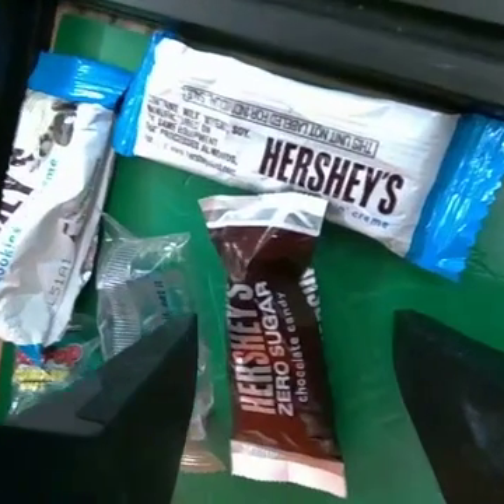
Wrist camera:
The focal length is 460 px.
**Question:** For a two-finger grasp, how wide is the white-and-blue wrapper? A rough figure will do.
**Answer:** 3 cm or so.

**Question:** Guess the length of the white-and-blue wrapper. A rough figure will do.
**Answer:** 8 cm.

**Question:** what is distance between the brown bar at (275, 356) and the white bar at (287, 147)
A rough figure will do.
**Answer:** I'd say 5 cm.

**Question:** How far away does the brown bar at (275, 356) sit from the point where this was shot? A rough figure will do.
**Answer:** The camera is 11 cm from the brown bar at (275, 356).

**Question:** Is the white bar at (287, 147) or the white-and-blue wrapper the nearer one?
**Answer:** The nearer one is the white bar.

